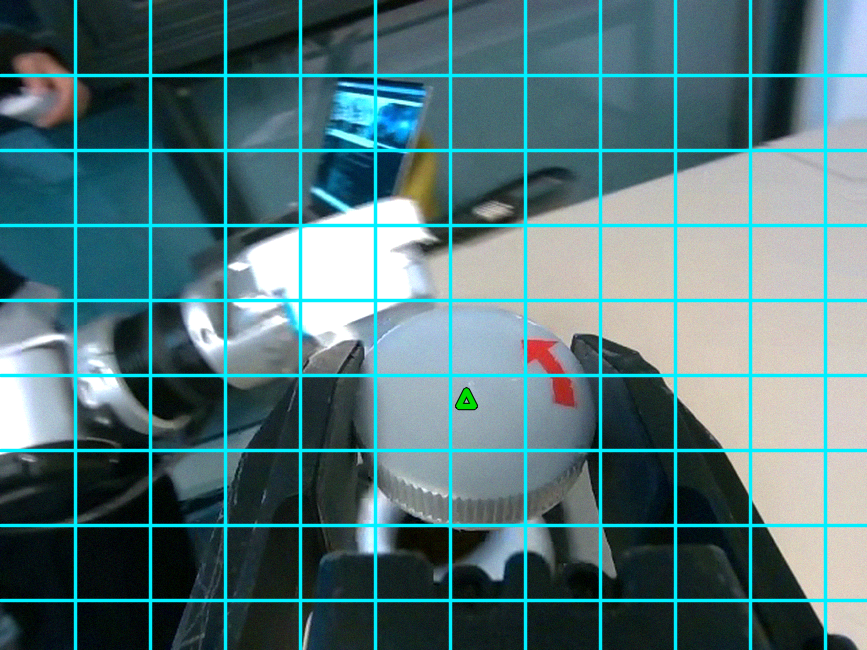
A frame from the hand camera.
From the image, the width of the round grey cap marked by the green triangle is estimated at 0.048 m.
